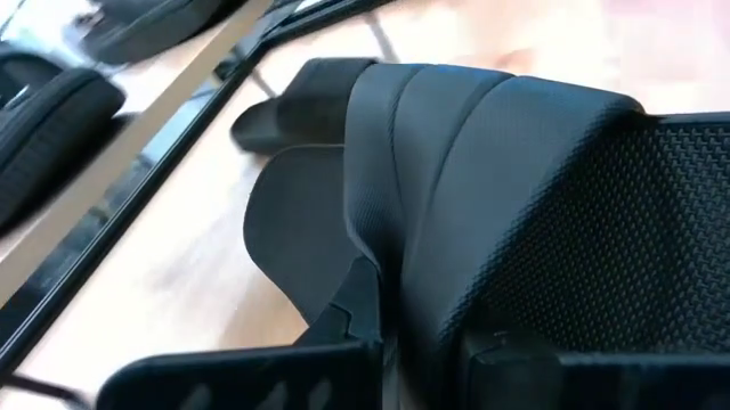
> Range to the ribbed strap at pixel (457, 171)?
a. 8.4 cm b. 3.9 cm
a
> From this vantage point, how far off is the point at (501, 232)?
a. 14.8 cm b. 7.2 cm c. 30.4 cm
b
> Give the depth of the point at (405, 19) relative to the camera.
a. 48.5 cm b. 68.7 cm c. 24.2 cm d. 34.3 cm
a
